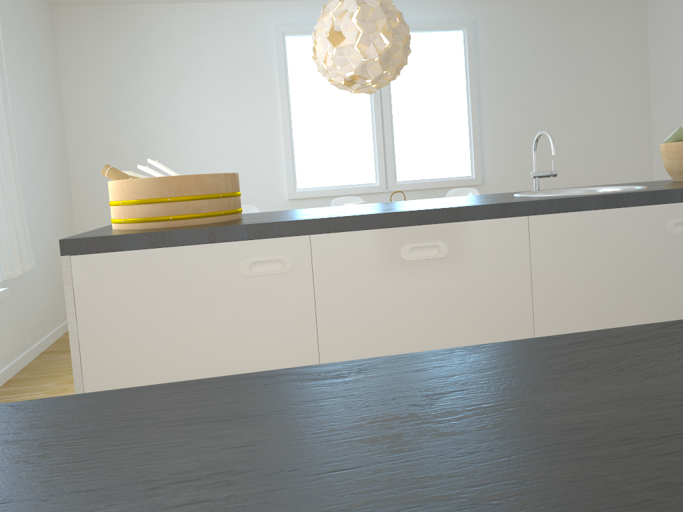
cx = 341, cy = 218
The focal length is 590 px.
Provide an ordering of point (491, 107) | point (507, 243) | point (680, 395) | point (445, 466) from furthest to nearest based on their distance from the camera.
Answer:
1. point (491, 107)
2. point (507, 243)
3. point (680, 395)
4. point (445, 466)

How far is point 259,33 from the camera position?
17.6 feet

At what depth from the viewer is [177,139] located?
5285 millimetres

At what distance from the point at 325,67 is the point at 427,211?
7.54 ft

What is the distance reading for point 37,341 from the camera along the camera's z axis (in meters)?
4.05

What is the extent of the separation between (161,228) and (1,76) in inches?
110

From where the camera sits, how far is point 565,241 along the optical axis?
1.63 meters

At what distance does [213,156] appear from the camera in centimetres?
535

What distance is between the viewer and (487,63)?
18.8 ft

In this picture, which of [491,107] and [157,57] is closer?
[157,57]

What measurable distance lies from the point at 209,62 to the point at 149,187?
4.00 meters

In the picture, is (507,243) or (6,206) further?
(6,206)

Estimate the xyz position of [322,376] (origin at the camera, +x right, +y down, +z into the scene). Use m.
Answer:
(-0.01, 0.08, 0.29)

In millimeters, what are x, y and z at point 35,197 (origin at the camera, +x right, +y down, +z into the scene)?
(-2202, -152, 4241)

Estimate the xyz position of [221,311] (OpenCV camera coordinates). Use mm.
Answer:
(-301, 233, 1483)

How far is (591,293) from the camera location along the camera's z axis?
1.65 m

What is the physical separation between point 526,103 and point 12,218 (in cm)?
457

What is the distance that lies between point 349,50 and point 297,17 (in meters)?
2.13

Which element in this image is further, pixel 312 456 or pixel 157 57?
pixel 157 57

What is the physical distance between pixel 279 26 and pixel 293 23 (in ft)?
0.46

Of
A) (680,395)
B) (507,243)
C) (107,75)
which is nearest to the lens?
(680,395)

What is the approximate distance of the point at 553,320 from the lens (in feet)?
5.37

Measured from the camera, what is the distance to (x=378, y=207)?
1.82 meters
